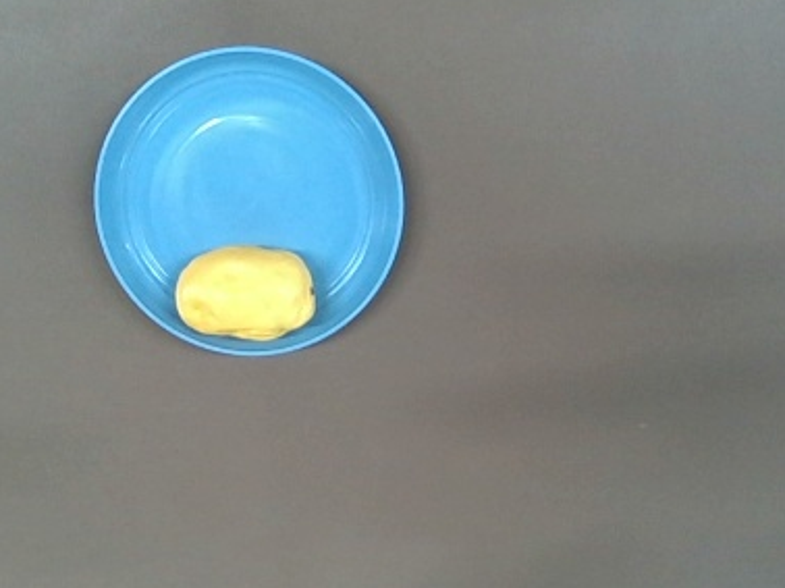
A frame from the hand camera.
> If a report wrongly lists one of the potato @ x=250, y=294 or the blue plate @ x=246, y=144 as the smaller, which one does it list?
the blue plate
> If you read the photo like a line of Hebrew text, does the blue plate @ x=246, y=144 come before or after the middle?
after
